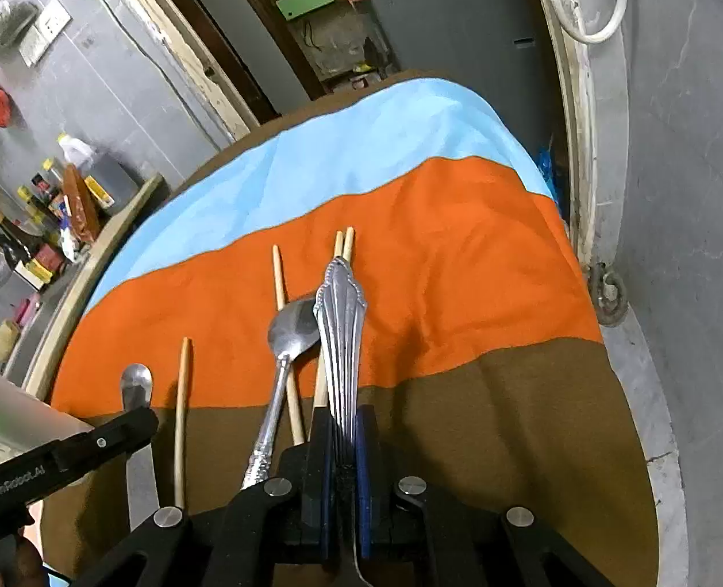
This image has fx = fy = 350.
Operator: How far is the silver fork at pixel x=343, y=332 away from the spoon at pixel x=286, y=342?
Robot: About 71mm, straight-line.
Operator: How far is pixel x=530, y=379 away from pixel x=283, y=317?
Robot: About 132mm, straight-line.
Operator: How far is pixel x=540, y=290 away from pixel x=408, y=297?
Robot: About 70mm, straight-line.
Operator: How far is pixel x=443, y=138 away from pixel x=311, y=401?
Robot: About 216mm, straight-line.
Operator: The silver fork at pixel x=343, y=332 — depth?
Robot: That's 122mm.
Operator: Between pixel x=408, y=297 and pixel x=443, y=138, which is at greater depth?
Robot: Pixel x=443, y=138 sits farther back.
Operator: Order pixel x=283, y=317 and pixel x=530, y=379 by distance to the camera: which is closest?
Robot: Pixel x=530, y=379 is the nearer one.
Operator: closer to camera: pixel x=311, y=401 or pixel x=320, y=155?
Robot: Pixel x=311, y=401 is closer to the camera.
